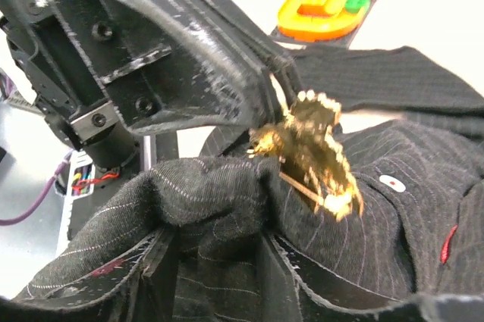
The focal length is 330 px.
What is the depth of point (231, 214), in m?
0.110
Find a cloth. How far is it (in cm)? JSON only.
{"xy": [461, 151], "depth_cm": 29.2}
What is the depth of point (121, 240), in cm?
10.6
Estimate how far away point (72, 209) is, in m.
0.436
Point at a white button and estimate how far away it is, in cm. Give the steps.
Pixel: (388, 179)
Endpoints: (381, 175), (404, 190)
Span in the image = √((404 - 381)² + (190 - 175)²) = 27 px
Physical span ≈ 1.9 cm
Depth = focal length · physical span / span in the image = 330 · 1.9 / 27 = 23.2 cm
